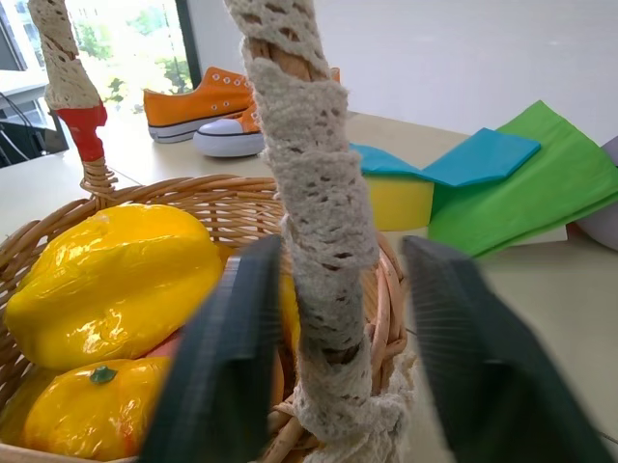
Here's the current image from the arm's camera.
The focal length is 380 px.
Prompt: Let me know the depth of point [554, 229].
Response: I'd estimate 0.291 meters.

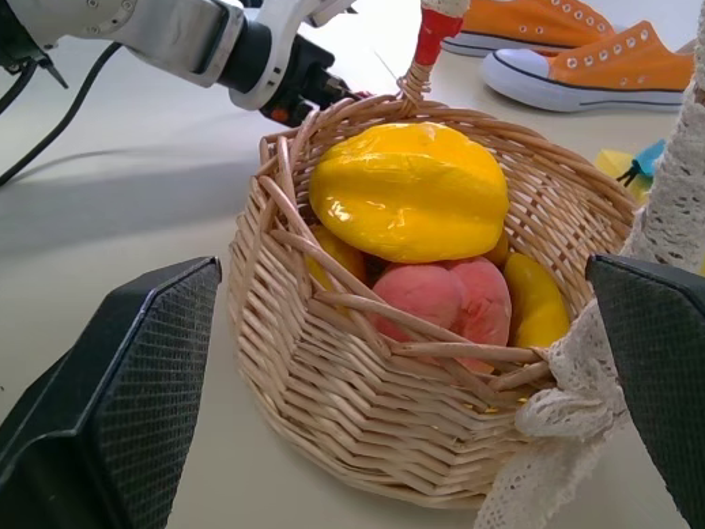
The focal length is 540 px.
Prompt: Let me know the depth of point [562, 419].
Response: I'd estimate 0.158 meters.

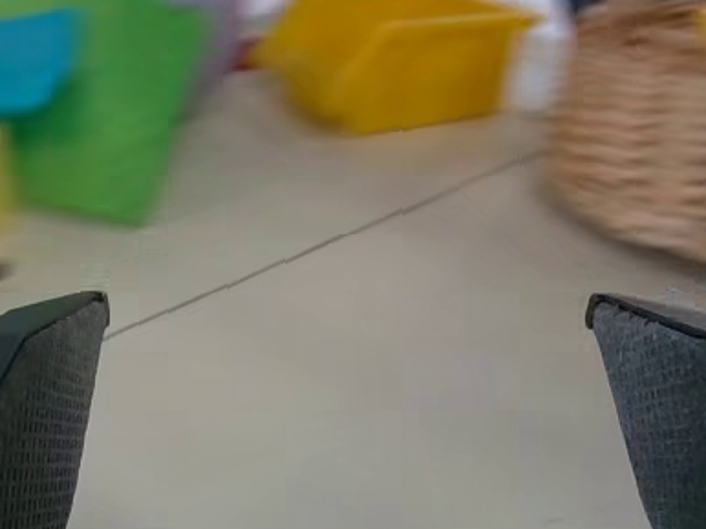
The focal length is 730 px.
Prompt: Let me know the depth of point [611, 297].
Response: I'd estimate 0.103 meters.

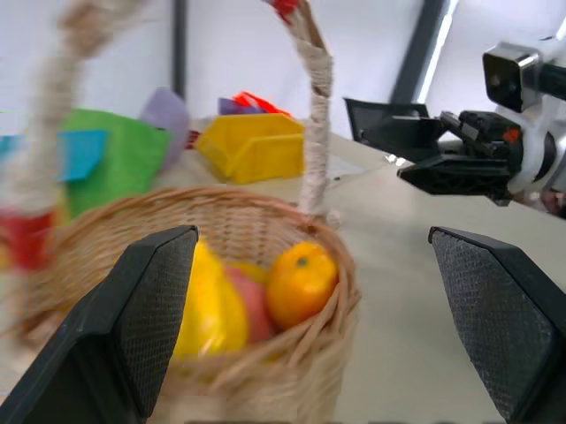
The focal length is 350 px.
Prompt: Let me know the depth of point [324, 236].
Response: I'd estimate 0.254 meters.

